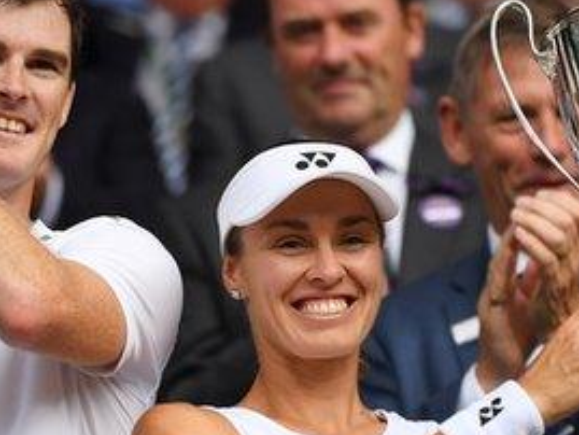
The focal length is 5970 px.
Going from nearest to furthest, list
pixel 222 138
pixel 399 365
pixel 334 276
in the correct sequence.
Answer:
pixel 334 276, pixel 399 365, pixel 222 138

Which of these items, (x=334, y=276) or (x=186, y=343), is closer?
(x=334, y=276)

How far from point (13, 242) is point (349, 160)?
2.66 feet

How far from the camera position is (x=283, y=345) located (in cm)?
1082

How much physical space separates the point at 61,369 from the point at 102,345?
364 mm

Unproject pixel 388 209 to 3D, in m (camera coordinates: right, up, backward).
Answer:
(0.18, 0.01, -10.96)

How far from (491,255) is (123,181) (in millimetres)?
3787

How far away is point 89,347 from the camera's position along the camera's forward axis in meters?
10.5

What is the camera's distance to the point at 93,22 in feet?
62.6

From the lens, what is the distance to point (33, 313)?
33.6ft

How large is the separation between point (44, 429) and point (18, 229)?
0.52 m

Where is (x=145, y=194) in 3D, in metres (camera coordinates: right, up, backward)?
(-0.36, 0.06, -14.95)

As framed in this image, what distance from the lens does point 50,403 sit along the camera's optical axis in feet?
35.5

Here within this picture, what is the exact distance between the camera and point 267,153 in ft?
36.2

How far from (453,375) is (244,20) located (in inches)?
293

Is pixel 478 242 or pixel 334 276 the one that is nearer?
pixel 334 276

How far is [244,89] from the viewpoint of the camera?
54.0 ft

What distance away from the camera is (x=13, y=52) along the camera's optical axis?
1111cm

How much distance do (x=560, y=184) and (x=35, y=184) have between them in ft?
4.38

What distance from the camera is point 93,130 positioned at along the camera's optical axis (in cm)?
1685

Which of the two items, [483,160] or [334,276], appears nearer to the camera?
[334,276]

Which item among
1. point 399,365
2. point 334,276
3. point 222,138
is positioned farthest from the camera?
point 222,138

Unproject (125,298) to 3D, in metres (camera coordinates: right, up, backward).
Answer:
(-0.30, -0.15, -10.79)
